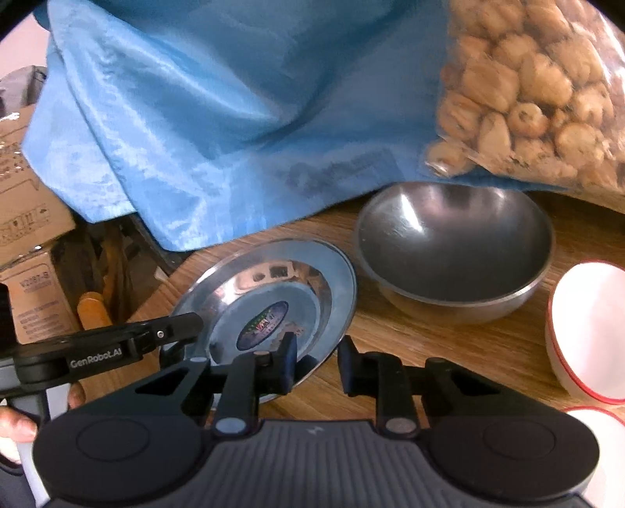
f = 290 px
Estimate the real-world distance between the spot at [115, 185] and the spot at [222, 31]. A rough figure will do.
around 190 mm
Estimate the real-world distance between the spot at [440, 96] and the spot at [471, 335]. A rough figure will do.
around 145 mm
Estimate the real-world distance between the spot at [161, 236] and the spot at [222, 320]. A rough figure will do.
around 156 mm
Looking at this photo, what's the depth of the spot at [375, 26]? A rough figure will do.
around 183 mm
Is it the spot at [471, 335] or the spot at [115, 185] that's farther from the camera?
the spot at [115, 185]
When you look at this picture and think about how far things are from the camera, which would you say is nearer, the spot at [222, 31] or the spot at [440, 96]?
the spot at [440, 96]
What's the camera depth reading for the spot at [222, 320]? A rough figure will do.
around 208 mm
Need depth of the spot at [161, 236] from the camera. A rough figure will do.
around 294 mm
